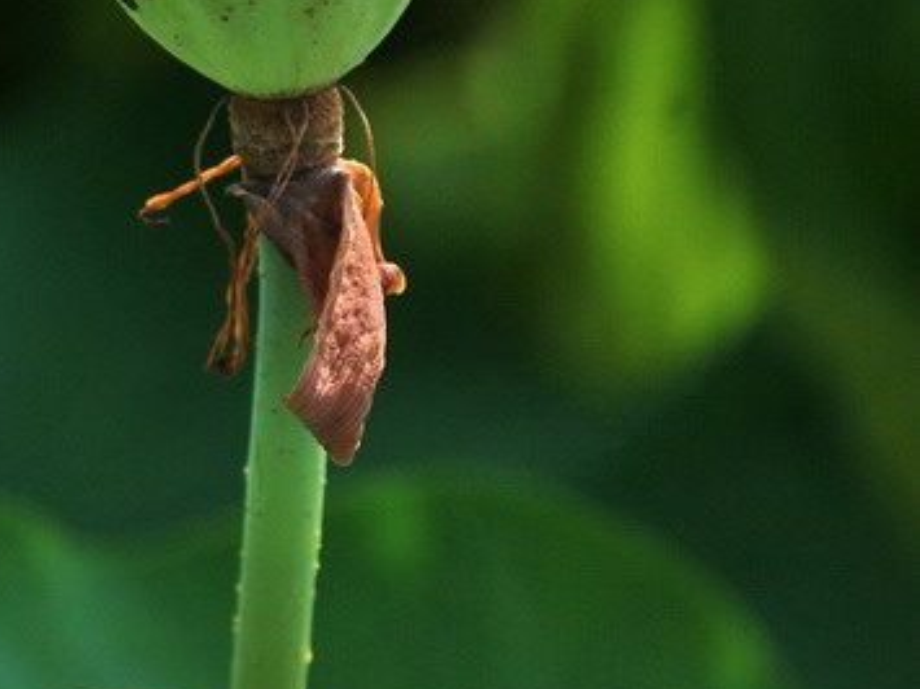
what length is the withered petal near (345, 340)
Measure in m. 0.045 meters.
